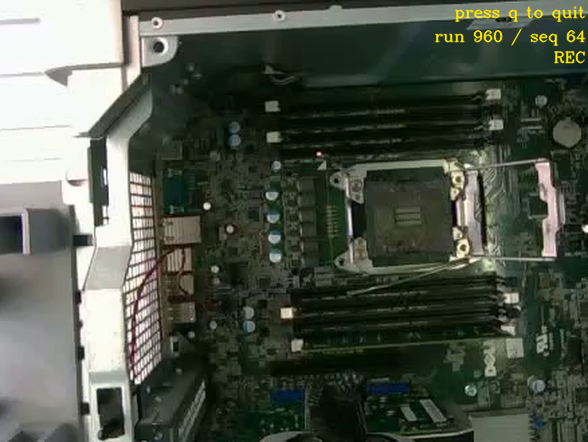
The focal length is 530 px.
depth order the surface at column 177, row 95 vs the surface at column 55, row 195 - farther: The surface at column 55, row 195
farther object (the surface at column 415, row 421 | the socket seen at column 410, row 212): The socket seen at column 410, row 212
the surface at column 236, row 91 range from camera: 35.6 cm
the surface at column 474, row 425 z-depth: 35.8 cm
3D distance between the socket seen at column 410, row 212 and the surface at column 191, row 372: 17.6 cm
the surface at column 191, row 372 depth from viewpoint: 33.5 cm
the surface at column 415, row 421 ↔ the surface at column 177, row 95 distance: 22.6 cm
